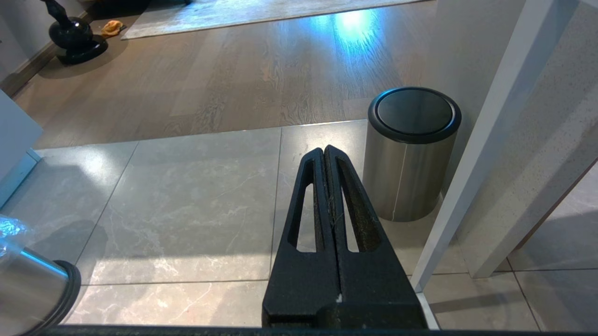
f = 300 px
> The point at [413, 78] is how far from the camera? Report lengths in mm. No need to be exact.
about 1245 mm
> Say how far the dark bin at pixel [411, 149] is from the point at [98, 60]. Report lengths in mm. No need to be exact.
about 1855 mm
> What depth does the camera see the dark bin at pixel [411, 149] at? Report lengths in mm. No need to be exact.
about 640 mm
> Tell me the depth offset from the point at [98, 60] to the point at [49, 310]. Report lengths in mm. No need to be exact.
about -957 mm
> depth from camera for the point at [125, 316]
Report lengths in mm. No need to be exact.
about 756 mm
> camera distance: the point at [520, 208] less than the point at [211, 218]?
yes
